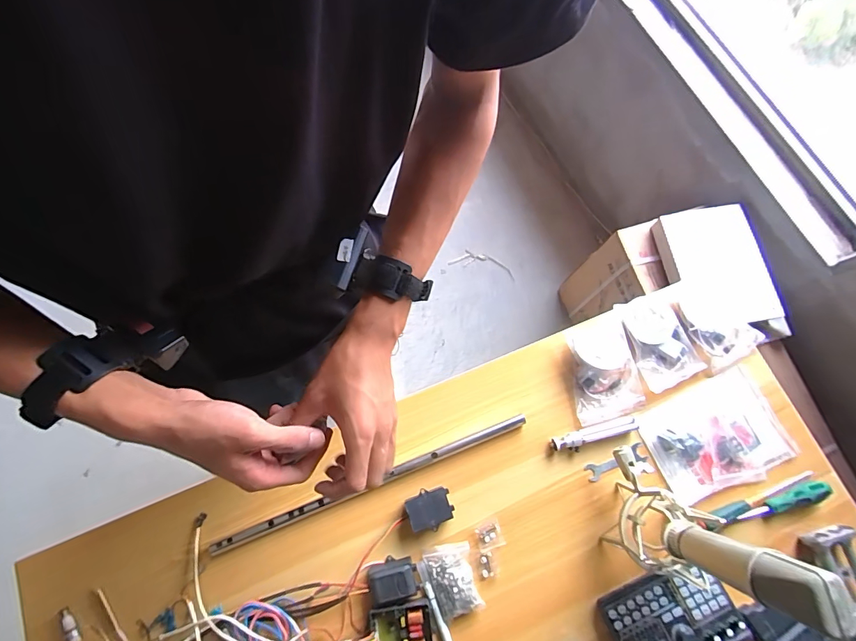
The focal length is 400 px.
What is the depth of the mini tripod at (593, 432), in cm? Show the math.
Edge pixels: (551, 448), (635, 421)
True size ≈ 14.0 cm
Apparent size = √((635 − 551)² + (448 − 421)²) = 88 px
Depth = focal length × true size ÷ apparent size = 400 × 14.0 ÷ 88 = 63.6 cm
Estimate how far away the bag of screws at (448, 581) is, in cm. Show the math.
Edge pixels: (442, 545), (467, 614)
True size ≈ 10.5 cm
Apparent size = √((467 − 442)² + (614 − 545)²) = 73 px
Depth = focal length × true size ÷ apparent size = 400 × 10.5 ÷ 73 = 57.5 cm
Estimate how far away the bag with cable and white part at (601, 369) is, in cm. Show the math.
Edge pixels: (583, 323), (615, 418)
True size ≈ 16.3 cm
Apparent size = √((615 − 583)² + (418 − 323)²) = 100 px
Depth = focal length × true size ÷ apparent size = 400 × 16.3 ÷ 100 = 65.2 cm
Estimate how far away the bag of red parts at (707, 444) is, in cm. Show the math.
Edge pixels: (659, 470), (771, 408)
True size ≈ 20.3 cm
Apparent size = √((771 − 659)² + (470 − 408)²) = 128 px
Depth = focal length × true size ÷ apparent size = 400 × 20.3 ÷ 128 = 63.4 cm
